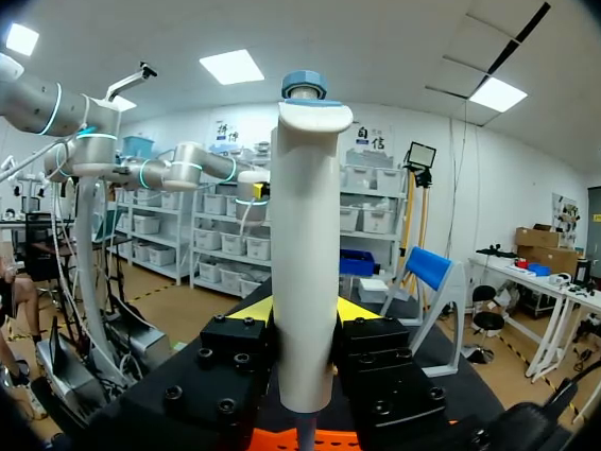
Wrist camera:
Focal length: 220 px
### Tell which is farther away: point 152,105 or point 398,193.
Point 152,105 is deeper.

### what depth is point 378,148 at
Approximately 2.57 meters.

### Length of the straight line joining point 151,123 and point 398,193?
Estimated: 4.32 meters.

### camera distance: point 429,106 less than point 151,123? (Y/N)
Y

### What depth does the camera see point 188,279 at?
Roughly 2.81 meters.

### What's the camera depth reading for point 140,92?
Roughly 2.26 meters.

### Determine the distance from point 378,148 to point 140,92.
My estimate is 3.54 meters.

